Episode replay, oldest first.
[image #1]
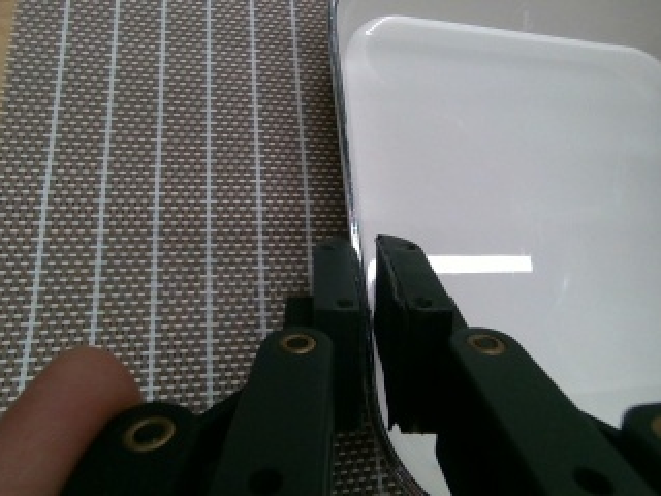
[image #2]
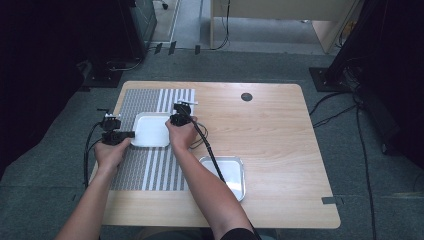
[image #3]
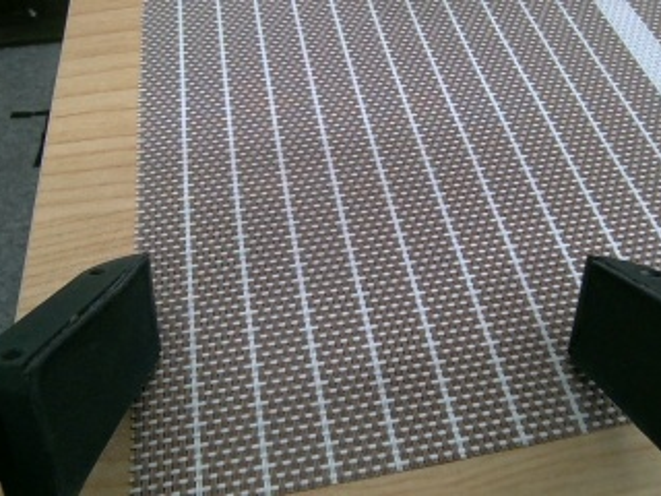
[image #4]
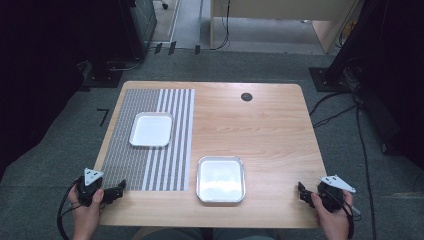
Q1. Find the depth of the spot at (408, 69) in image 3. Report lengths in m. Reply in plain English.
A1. The camera sees the spot at (408, 69) in image 3 at a depth of 0.137 m.

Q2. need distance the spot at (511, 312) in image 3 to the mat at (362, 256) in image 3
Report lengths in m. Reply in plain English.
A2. Straight-line distance, the spot at (511, 312) in image 3 to the mat at (362, 256) in image 3: 0.036 m.

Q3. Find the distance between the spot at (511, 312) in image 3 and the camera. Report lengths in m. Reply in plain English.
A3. Measured from the camera, the spot at (511, 312) in image 3 is 0.101 m away.

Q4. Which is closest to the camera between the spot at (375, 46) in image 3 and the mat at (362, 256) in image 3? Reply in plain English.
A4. Of the spot at (375, 46) in image 3 and the mat at (362, 256) in image 3, the one in front from the camera's view is the mat at (362, 256) in image 3.

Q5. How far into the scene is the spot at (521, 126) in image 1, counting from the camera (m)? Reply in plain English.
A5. The camera sees the spot at (521, 126) in image 1 at a depth of 0.144 m.

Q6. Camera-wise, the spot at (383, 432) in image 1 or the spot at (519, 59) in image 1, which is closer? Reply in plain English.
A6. Comparing the spot at (383, 432) in image 1 with the spot at (519, 59) in image 1, the nearer to the camera is the spot at (383, 432) in image 1.

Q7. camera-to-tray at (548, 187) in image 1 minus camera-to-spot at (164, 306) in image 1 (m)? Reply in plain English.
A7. Measured from the camera, the tray at (548, 187) in image 1 sits behind the spot at (164, 306) in image 1 by 0.034 m.

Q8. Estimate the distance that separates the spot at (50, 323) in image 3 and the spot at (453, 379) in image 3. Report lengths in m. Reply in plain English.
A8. The distance of the spot at (50, 323) in image 3 from the spot at (453, 379) in image 3 is about 0.074 m.

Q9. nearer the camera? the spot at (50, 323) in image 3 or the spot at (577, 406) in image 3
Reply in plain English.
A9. Of the spot at (50, 323) in image 3 and the spot at (577, 406) in image 3, the camera is closer to the spot at (50, 323) in image 3.

